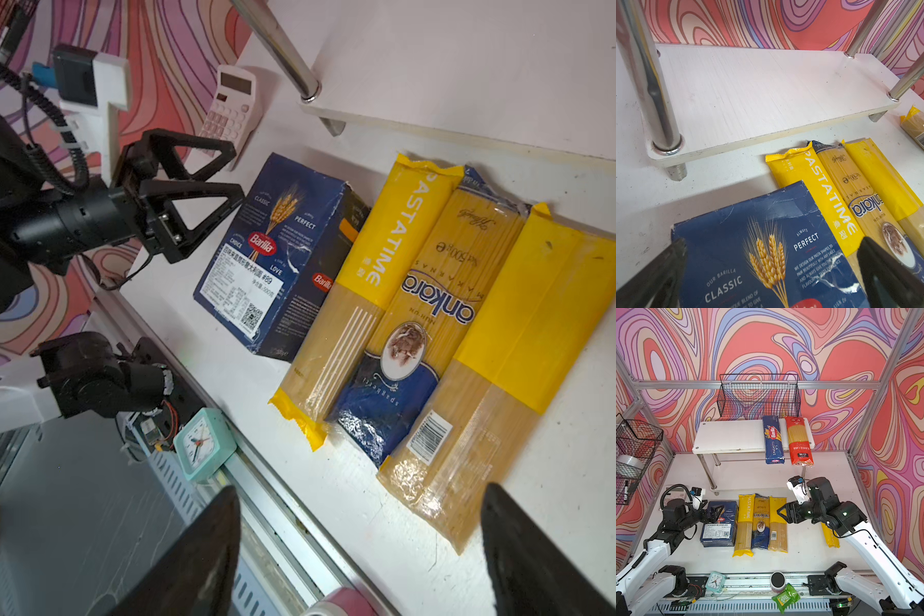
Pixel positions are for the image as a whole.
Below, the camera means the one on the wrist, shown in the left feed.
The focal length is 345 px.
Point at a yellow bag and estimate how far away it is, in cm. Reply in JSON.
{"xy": [393, 251], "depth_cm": 35.5}
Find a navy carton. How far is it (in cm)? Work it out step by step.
Position in the image: (271, 234)
Edges: (236, 337), (325, 174)
Apparent size = sqrt((325 - 236)^2 + (337 - 174)^2) = 186 px
Physical size ≈ 19.0 cm
Depth = focal length * physical size / apparent size = 345 * 19.0 / 186 = 35.2 cm
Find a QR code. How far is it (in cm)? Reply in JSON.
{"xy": [252, 316], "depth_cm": 36.8}
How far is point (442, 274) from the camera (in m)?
0.334
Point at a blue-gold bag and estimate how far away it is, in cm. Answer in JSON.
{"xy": [436, 298], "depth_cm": 33.0}
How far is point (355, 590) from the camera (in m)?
0.323
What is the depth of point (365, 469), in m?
0.348
